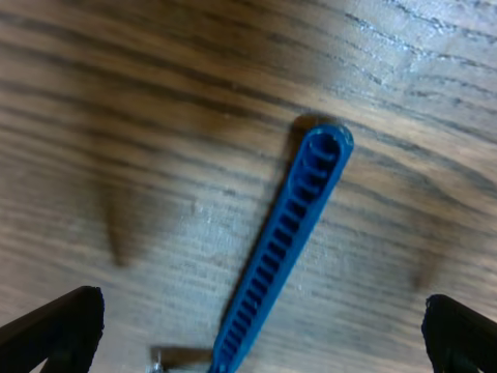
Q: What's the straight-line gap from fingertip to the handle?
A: Something like 2.1 cm.
